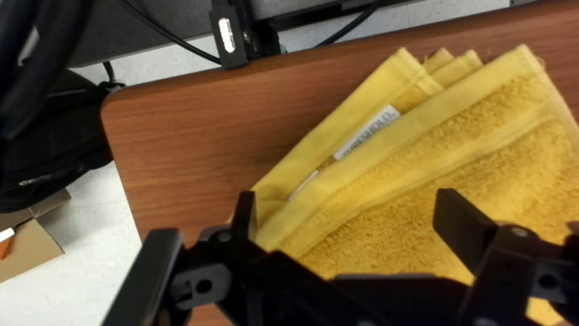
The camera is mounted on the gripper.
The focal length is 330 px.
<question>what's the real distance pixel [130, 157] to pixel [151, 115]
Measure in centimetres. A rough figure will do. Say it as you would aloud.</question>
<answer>three centimetres</answer>
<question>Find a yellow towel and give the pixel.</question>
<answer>[425, 163]</answer>
